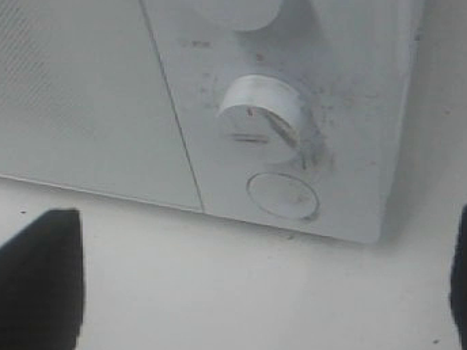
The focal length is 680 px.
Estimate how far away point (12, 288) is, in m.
0.09
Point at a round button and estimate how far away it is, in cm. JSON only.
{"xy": [281, 194], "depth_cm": 33.0}
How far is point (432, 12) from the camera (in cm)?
49.2
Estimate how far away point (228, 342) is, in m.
0.33
